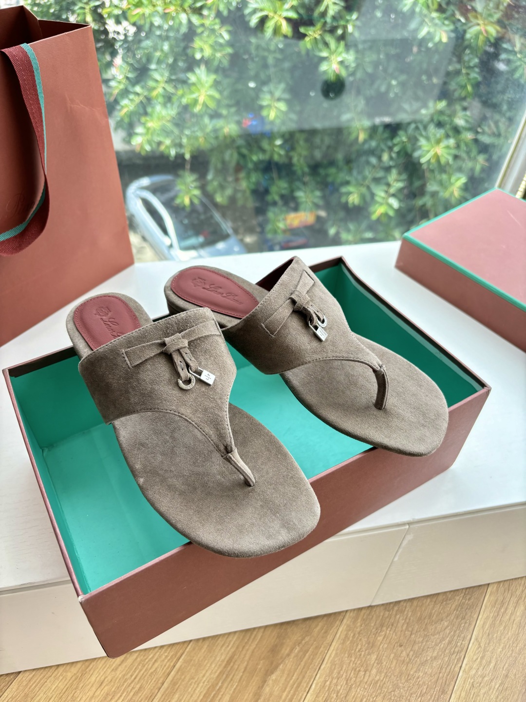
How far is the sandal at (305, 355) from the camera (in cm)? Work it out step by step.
Opposite edges: (191, 266), (440, 444)
Actual size ≈ 23.4 cm
Apparent size = √((440 − 191)² + (444 − 266)²) = 306 px
Focal length ≈ 530 px
Distance = focal length × actual size / apparent size = 530 × 23.4 / 306 = 40.5 cm
